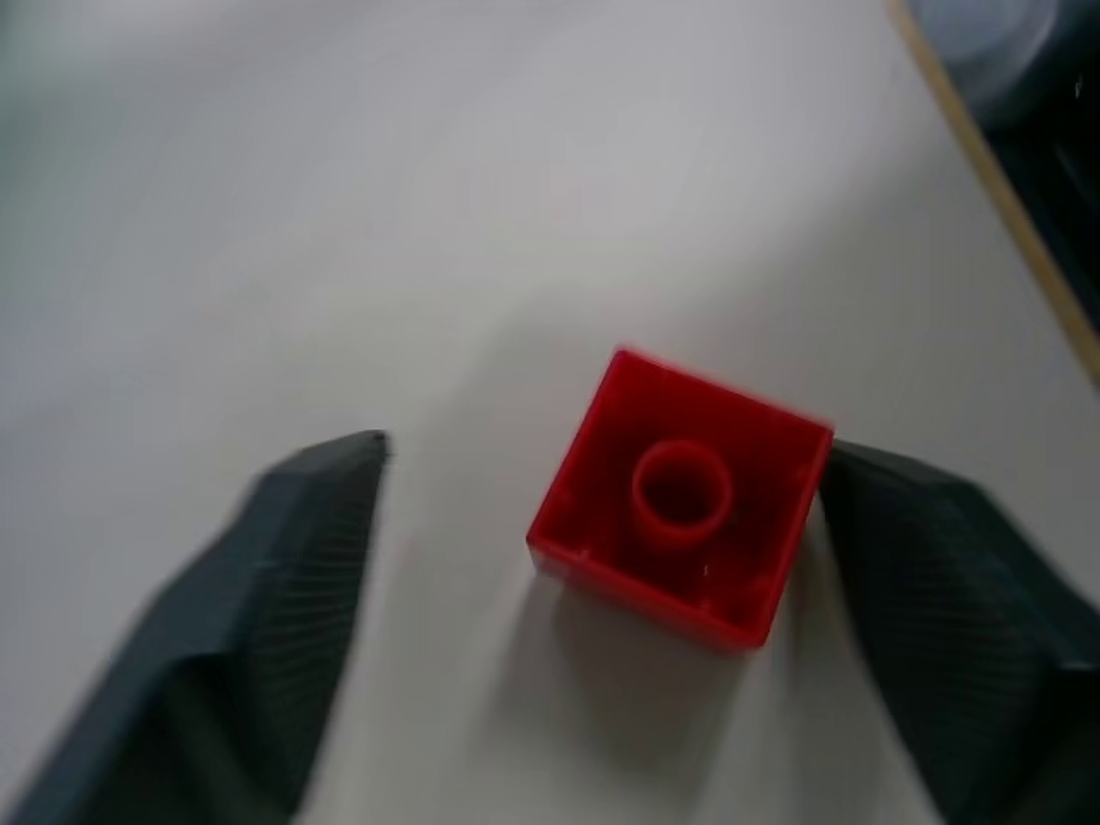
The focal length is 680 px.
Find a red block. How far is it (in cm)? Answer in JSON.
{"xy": [679, 501], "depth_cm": 10.1}
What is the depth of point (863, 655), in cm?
9.1
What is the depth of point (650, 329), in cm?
11.9
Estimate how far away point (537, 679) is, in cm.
9.9
